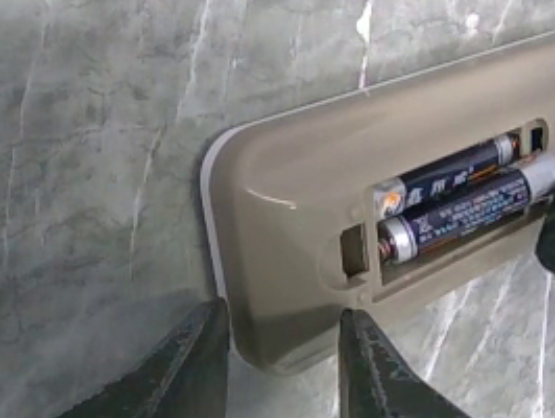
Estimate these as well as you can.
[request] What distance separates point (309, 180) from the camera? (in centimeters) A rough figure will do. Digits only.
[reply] 15
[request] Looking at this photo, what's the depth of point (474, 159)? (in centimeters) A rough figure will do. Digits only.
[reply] 17
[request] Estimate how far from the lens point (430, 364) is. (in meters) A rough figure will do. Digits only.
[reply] 0.21
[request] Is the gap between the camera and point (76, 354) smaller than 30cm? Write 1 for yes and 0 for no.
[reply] 1
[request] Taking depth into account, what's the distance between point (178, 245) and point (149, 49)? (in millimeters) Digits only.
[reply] 37
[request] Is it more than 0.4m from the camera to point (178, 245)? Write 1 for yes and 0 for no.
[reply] 0
